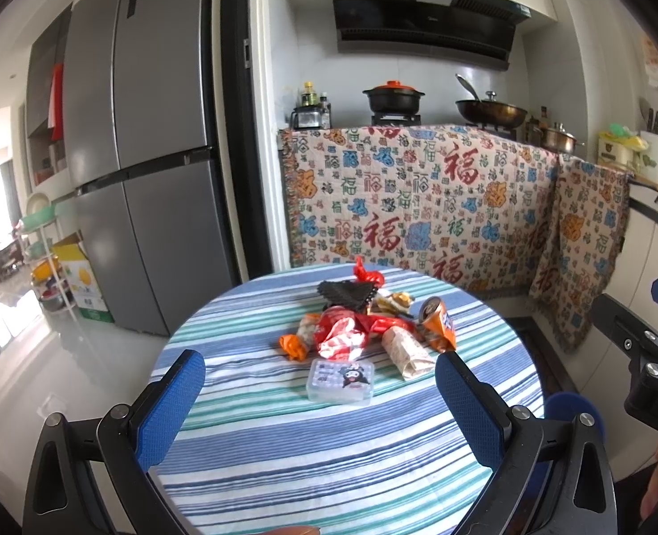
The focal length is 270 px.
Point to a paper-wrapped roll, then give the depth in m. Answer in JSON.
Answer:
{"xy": [408, 352], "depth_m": 0.365}

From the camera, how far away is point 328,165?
76.9 centimetres

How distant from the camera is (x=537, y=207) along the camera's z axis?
0.746 m

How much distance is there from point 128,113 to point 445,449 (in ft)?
3.954

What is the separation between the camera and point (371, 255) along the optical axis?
0.892 m

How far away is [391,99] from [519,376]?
0.975 meters

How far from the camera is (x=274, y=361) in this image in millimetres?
412

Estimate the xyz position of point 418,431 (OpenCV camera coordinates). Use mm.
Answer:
(116, 209, 293)

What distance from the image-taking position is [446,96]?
1.105 metres

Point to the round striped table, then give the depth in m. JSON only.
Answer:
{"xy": [277, 447], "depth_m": 0.280}

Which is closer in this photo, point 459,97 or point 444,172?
point 444,172

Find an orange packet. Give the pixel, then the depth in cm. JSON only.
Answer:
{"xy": [441, 332], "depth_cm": 40.0}

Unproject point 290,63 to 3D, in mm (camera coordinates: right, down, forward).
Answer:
(-146, -820, 871)

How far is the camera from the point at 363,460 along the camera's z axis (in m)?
0.263

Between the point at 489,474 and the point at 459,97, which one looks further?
the point at 459,97

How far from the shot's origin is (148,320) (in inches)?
42.94

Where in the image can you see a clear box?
[341,381]

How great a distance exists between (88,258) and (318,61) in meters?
1.521

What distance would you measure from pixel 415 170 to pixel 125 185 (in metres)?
1.006

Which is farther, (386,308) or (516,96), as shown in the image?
(516,96)

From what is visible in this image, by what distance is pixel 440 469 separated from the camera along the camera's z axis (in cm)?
24.0
